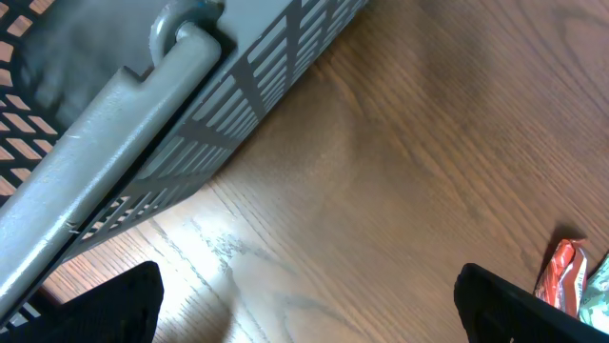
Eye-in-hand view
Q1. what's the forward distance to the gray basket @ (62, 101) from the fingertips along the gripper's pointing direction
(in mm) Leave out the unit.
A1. 255

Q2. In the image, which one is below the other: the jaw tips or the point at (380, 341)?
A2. The point at (380, 341)

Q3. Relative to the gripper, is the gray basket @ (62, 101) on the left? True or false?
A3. True

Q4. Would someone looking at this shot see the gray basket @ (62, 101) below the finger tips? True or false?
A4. False

